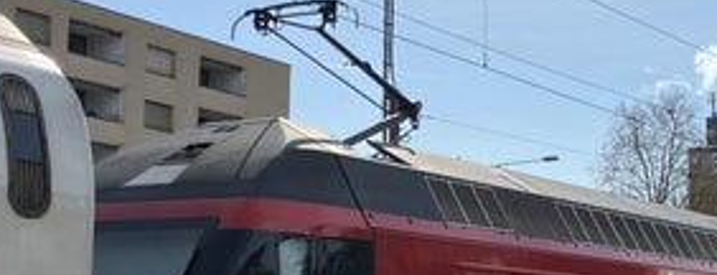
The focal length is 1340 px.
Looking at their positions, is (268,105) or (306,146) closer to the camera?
(306,146)

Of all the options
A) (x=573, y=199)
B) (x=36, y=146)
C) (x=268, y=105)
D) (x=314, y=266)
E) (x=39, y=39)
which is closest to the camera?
(x=36, y=146)

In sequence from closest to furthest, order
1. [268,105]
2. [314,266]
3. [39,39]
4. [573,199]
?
1. [314,266]
2. [573,199]
3. [39,39]
4. [268,105]

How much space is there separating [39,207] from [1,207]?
178mm

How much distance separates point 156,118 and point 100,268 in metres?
57.9

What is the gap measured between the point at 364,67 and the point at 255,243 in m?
4.36

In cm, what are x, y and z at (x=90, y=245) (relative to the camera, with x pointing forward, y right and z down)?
(592, -114, 47)

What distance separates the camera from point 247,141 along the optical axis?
849cm

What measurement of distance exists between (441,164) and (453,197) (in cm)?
36

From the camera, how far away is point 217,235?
25.0 feet

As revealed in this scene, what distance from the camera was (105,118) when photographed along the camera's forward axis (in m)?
62.9

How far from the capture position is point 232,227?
764 centimetres

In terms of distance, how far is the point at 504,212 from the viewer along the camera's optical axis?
10012 millimetres

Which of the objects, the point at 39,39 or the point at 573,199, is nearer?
the point at 573,199

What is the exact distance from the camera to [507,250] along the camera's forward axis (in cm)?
969

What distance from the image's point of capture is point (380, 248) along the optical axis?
8516 mm

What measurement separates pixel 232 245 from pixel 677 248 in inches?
227

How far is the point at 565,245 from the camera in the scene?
10.4 m

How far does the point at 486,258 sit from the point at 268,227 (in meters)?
2.24

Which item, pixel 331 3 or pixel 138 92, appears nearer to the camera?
pixel 331 3

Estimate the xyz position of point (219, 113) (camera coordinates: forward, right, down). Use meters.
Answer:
(68.96, -6.87, -1.18)

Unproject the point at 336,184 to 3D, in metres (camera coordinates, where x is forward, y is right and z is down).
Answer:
(8.45, -0.13, 0.30)

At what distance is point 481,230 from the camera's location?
9.58 meters
